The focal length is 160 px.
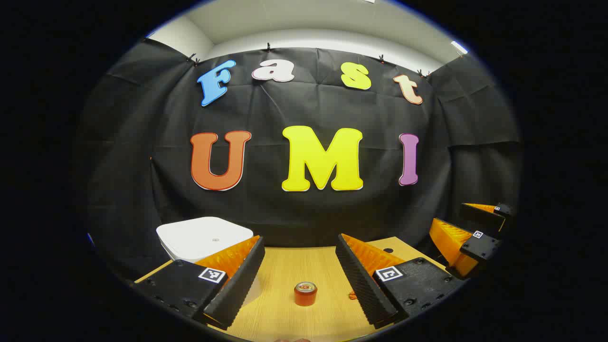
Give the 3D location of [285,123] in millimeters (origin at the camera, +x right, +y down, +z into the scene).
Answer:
(-80, -250, 621)

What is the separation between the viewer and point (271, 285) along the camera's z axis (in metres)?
0.397

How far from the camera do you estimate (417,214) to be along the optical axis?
0.665 m

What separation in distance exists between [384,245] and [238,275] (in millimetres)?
822

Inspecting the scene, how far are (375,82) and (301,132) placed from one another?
58.1 cm

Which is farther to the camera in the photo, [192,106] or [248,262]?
[192,106]

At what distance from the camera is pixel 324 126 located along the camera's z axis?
24.78 inches

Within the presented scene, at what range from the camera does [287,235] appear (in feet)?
2.090

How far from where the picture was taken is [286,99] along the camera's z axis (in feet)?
2.065

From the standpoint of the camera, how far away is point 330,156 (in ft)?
2.035

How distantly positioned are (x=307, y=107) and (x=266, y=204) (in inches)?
20.37

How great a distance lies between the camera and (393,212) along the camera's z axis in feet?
2.174

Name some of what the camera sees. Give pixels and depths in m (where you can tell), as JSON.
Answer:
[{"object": "wooden desk", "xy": [285, 266], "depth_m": 0.531}, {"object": "white bin", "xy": [204, 237]}, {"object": "orange pop can", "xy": [305, 293]}]

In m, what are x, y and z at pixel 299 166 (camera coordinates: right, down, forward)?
(-0.019, -0.038, 0.612)

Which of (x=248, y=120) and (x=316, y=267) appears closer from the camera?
(x=316, y=267)

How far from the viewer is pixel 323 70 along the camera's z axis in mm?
641

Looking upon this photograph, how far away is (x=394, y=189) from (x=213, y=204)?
86.0 centimetres
